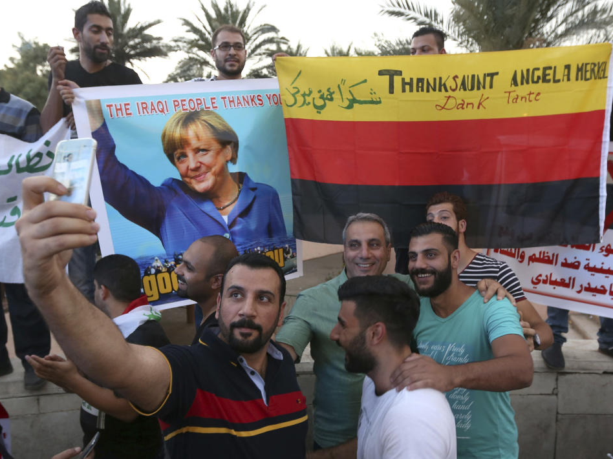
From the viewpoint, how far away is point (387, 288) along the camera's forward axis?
80.3 inches

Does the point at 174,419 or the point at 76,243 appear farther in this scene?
the point at 174,419

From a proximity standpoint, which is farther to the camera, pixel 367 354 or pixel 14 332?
pixel 14 332

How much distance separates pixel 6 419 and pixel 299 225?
209cm

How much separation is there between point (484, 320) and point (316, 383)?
86 centimetres

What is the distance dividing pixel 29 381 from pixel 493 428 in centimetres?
289

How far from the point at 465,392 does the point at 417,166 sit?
1.81 m

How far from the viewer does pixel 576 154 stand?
3654mm

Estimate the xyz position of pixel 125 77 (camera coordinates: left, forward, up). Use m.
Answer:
(1.31, 4.15, 1.11)

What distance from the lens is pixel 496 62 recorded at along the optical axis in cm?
366

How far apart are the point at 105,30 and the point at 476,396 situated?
3358 millimetres

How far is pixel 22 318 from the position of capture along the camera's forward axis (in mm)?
3824

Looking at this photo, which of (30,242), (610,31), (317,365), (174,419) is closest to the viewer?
(30,242)

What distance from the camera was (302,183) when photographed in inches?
154

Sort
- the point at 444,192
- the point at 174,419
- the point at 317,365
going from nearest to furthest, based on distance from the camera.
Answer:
the point at 174,419, the point at 317,365, the point at 444,192

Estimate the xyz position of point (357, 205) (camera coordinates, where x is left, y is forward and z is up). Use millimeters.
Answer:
(-348, 3861, 162)

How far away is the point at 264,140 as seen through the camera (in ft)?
13.1

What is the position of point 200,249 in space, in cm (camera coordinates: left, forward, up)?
(55, 295, -10)

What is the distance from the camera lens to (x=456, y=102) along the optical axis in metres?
3.72

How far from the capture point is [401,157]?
3807 mm

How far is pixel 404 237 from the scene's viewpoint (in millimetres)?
3836

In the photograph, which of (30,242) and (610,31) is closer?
(30,242)

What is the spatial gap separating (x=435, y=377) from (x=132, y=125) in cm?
270
